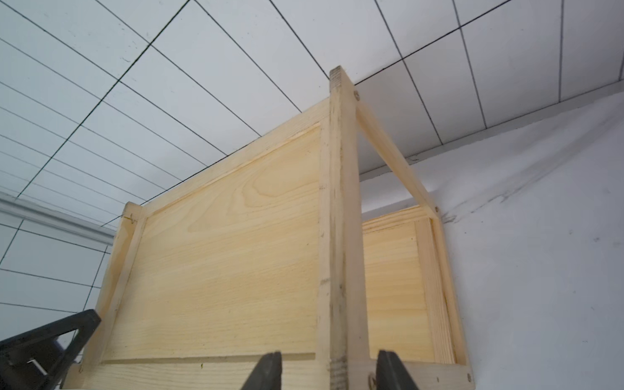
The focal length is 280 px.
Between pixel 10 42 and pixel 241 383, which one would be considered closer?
pixel 241 383

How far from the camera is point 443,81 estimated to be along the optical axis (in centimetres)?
31.3

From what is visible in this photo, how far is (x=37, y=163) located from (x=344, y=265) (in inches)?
25.12

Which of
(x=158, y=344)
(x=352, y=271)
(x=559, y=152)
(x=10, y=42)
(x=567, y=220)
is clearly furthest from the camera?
(x=10, y=42)

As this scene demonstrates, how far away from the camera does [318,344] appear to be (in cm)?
13.4

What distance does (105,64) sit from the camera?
13.32 inches

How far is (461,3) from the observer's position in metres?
0.25

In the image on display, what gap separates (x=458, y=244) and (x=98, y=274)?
848mm

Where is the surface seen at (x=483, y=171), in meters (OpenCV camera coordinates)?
(0.209, -0.026, 0.329)

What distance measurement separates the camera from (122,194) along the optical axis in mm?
601

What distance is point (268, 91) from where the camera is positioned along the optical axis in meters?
0.35

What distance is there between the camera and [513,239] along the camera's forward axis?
0.28m

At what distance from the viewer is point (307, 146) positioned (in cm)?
20.5

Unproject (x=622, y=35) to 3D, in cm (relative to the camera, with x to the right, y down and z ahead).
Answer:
(29.3, -14.0, 25.2)

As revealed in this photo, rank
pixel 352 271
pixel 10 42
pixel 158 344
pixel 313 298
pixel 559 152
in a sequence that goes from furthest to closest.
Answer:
pixel 10 42 > pixel 559 152 > pixel 158 344 > pixel 313 298 > pixel 352 271

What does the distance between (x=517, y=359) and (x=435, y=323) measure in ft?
0.24

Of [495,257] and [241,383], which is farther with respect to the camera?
[495,257]

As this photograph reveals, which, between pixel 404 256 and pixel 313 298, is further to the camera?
pixel 404 256

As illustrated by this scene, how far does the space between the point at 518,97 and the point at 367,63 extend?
0.18 metres

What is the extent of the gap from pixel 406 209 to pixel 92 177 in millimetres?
564

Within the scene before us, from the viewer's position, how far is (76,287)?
0.71 meters

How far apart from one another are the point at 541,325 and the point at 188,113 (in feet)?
1.49

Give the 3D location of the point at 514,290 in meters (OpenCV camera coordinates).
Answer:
(0.199, 0.087, 0.260)
